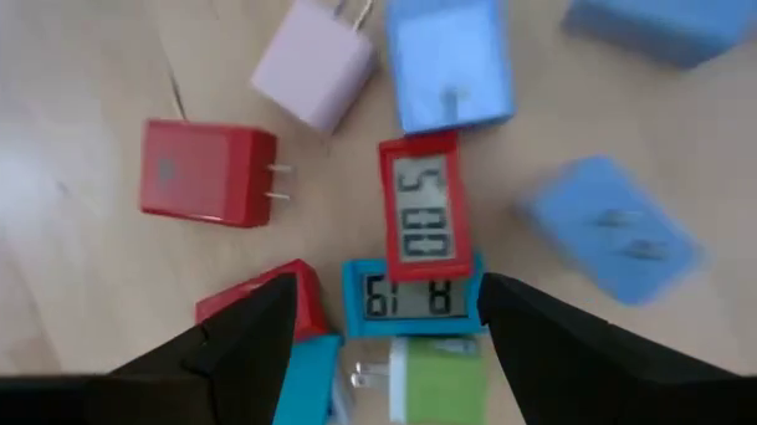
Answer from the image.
To be aimed dead at the small blue box at x=684, y=31, I should move in my camera view up.
The grey digit display at x=424, y=224 appears at a camera distance of 16.6 centimetres.
Moving straight along its axis, the tool tip reaches the level of the small blue box at x=684, y=31 after 6.7 centimetres.
The left/right gap between the gripper fingers and the small blue box at x=684, y=31 measures 10.9 centimetres right.
Distance from the claw tips to the red clock at x=429, y=254 is estimated at 5.9 centimetres.
